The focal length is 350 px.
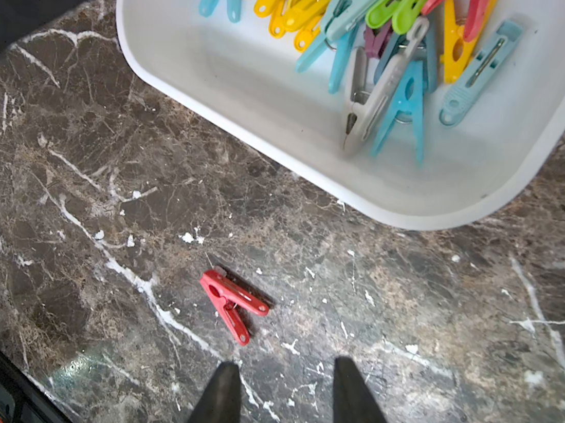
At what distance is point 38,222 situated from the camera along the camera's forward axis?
0.360 metres

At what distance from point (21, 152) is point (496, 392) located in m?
0.456

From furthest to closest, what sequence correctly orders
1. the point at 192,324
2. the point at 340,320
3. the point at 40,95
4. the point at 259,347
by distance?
1. the point at 40,95
2. the point at 192,324
3. the point at 259,347
4. the point at 340,320

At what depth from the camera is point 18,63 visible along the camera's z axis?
14.07 inches

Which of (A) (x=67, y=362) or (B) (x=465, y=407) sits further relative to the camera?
(A) (x=67, y=362)

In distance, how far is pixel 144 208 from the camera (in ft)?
0.977

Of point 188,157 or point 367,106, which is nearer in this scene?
point 367,106

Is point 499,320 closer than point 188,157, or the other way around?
point 499,320

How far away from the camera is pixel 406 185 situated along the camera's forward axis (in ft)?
0.660

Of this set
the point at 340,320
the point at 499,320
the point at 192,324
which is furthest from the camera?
the point at 192,324

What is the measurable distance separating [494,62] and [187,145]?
0.212 metres

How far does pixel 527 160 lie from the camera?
0.424ft

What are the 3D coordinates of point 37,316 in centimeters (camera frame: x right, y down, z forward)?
(-25.6, 10.1, 37.1)

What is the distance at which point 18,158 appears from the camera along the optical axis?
367 mm

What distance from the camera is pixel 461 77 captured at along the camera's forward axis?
171 mm

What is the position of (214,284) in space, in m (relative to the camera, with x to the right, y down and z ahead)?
(-0.050, 0.049, 0.258)

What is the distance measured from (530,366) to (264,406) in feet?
0.562

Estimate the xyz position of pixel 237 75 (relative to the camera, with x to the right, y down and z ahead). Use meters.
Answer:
(-0.033, -0.094, 0.248)

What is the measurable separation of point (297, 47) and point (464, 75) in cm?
10.7

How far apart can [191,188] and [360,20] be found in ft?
0.550

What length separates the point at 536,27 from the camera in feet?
0.571

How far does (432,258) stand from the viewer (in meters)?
0.208

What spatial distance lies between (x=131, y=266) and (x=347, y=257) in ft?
0.632
